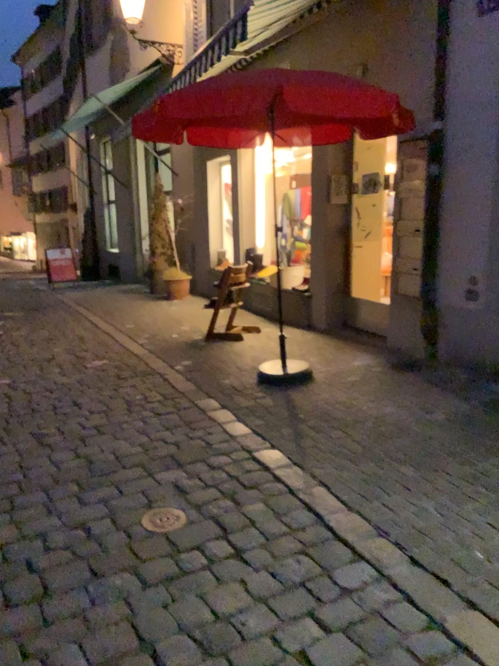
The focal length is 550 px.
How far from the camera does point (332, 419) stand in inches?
133

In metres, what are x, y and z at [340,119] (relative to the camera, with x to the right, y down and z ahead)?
(0.54, -1.20, 3.22)

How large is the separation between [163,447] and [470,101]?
3109 millimetres

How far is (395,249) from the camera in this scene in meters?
4.56

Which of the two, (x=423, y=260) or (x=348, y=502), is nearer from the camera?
(x=348, y=502)

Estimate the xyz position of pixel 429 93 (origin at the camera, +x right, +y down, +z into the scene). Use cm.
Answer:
(135, -174, 414)

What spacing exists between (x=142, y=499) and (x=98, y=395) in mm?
1634

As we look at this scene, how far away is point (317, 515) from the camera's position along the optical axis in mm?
2377

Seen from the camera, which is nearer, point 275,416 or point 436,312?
point 275,416

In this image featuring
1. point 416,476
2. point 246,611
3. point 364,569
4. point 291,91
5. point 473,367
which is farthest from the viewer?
point 473,367

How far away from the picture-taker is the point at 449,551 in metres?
2.08

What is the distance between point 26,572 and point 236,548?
78cm

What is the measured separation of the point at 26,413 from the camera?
3631 mm

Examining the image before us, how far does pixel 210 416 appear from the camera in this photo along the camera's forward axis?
11.7 feet

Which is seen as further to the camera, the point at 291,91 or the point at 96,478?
the point at 291,91

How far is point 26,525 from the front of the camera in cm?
231

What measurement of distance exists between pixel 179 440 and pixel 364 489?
3.77 feet

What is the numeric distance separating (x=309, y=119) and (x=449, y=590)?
8.10 ft

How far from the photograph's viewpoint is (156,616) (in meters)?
1.79

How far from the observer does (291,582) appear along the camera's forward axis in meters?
1.96

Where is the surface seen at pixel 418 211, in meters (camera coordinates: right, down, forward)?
(1.32, -0.89, 4.28)

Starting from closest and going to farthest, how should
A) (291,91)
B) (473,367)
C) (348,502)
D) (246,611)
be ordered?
(246,611), (348,502), (291,91), (473,367)

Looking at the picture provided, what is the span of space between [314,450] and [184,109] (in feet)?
6.89
